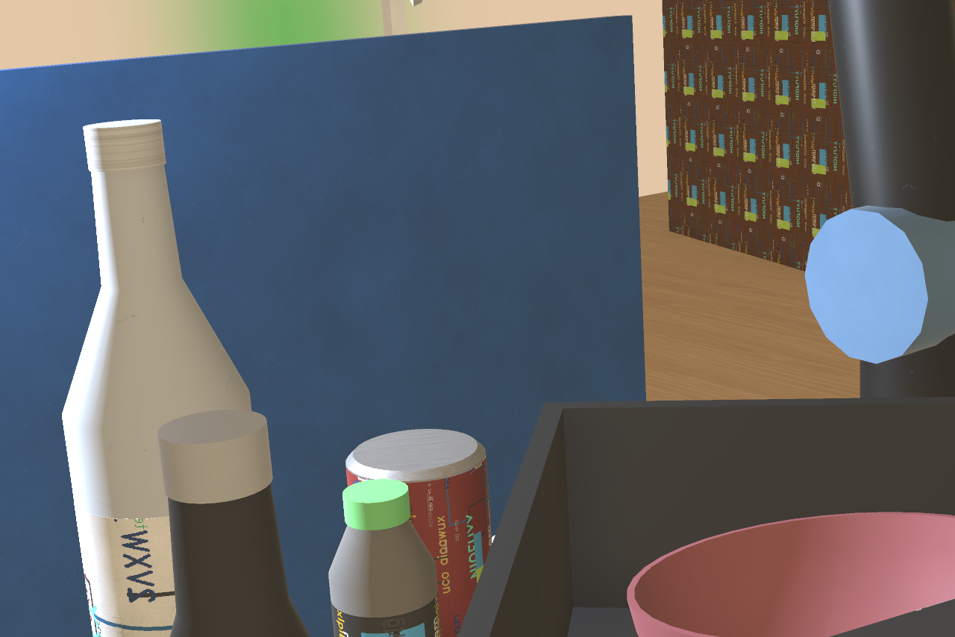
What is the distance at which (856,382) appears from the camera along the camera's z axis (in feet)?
11.42

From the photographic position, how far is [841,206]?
451.4cm

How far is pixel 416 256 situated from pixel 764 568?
1.781 feet

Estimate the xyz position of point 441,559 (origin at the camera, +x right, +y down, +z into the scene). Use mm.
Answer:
(-18, 123, 697)

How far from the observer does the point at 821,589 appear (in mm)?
602

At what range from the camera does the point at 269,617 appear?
15.03 inches

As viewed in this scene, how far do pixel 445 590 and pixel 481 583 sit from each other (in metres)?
0.18

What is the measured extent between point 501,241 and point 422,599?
56.0 cm

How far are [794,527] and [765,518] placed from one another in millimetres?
130

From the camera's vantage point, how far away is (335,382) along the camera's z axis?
3.502 feet

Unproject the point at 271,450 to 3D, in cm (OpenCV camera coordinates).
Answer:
(-15.7, 10.1, 104.3)

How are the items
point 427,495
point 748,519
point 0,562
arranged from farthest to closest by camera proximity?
point 0,562
point 748,519
point 427,495

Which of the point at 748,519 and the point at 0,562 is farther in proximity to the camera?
the point at 0,562

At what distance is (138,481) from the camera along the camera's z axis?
0.53m

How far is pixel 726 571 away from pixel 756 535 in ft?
0.07

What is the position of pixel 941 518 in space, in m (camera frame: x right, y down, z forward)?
(0.196, 0.084, 0.579)

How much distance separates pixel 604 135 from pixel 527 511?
644 millimetres

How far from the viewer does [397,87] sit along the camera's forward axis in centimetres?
105.9

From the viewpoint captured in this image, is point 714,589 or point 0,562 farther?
point 0,562

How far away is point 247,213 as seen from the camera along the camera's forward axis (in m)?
1.00

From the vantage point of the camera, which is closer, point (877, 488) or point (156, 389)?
point (156, 389)

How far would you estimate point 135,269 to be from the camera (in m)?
0.54

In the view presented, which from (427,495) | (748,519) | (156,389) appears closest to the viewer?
(156,389)
